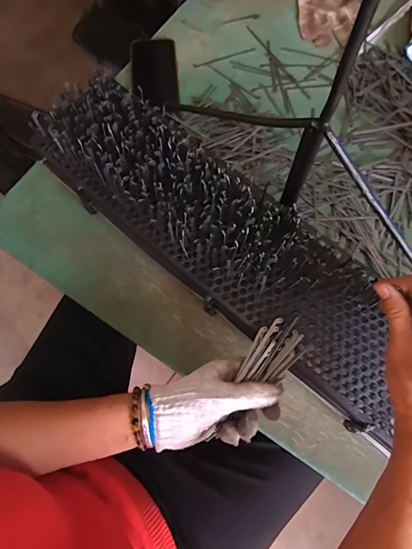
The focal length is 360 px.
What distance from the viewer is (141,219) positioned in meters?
0.440

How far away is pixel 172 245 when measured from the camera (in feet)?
1.417

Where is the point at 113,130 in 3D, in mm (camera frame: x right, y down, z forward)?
(-107, -168, 427)

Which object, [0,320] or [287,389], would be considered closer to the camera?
[287,389]

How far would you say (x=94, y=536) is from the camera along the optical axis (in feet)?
0.983

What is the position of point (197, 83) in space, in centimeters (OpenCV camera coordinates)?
(-1.1, -31.7, 60.2)

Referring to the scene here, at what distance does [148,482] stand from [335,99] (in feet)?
1.512

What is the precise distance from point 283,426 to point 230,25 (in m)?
0.652

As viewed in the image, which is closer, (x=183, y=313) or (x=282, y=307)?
(x=282, y=307)

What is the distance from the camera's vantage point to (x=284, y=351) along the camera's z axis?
1.232ft

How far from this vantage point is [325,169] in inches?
21.24

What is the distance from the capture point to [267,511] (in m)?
0.478

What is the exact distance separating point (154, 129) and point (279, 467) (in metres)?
0.467

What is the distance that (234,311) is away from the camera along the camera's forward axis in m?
0.402

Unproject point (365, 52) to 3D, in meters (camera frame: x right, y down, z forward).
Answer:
(0.273, -0.377, 0.596)

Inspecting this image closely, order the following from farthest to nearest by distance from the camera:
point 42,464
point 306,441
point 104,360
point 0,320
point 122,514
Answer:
point 0,320 → point 104,360 → point 306,441 → point 122,514 → point 42,464

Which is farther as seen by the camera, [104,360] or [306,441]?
[104,360]

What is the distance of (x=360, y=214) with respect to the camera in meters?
0.511

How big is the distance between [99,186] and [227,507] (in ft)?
1.437

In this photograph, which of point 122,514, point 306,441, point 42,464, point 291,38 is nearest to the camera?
point 42,464

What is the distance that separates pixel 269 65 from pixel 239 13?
0.117 meters

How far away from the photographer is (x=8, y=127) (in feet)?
3.837

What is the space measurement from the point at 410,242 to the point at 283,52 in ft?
1.271
